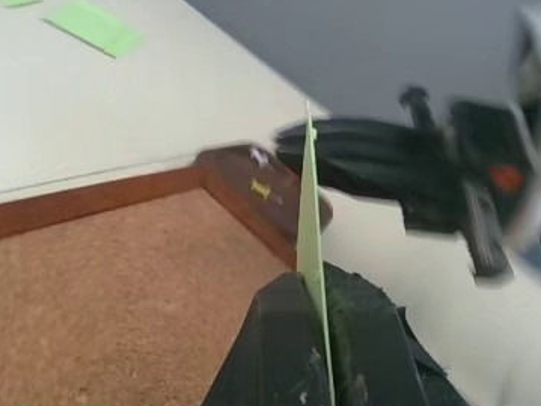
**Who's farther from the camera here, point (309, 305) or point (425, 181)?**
Point (425, 181).

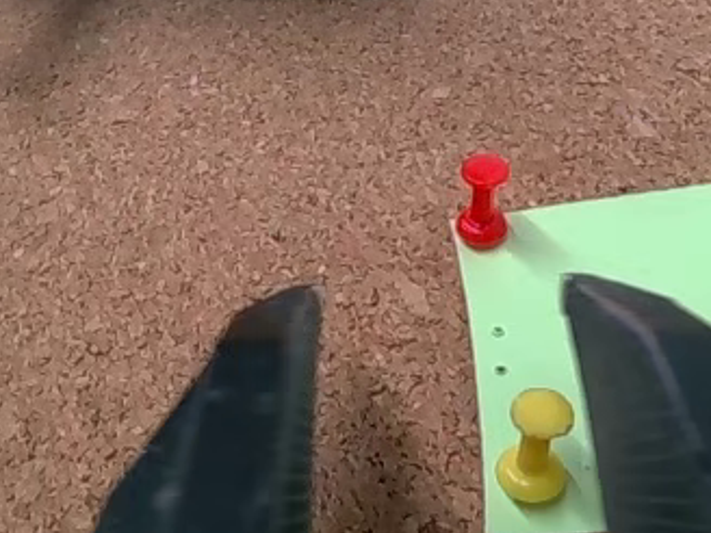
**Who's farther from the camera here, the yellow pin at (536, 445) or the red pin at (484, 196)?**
The red pin.

